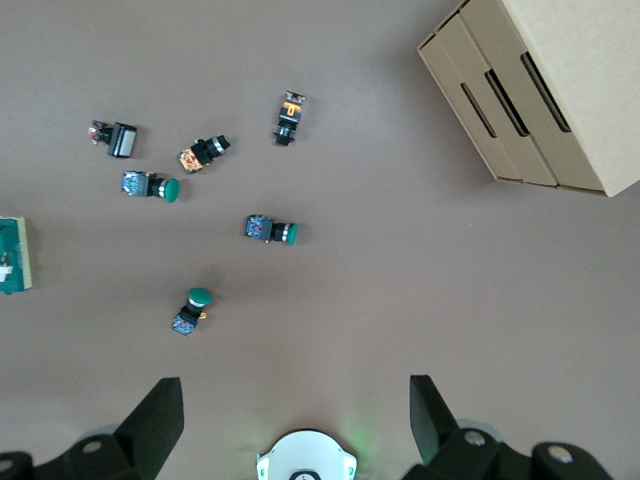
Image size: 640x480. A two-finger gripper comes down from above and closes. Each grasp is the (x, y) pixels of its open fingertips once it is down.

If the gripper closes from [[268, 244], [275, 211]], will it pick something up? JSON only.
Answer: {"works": true}

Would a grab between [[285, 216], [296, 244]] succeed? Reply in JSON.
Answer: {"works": true}

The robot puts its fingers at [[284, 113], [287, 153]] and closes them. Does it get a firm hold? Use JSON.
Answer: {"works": false, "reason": "finger_hits_object"}

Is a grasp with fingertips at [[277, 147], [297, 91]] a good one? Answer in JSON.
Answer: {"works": true}

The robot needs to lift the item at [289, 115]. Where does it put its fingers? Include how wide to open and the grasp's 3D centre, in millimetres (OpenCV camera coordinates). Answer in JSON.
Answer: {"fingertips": [[274, 115], [305, 126]], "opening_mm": 50, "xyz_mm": [-50, -185, 591]}

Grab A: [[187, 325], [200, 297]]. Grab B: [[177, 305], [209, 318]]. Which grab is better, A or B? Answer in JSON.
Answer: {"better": "B", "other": "too_narrow"}

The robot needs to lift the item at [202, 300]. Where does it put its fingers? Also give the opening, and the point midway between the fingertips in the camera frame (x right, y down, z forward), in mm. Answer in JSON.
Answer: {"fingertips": [[179, 292], [208, 330]], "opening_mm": 81, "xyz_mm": [-219, 120, 660]}

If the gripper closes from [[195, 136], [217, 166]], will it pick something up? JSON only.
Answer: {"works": true}

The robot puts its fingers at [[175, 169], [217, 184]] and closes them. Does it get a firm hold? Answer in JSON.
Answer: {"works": false, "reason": "slips"}

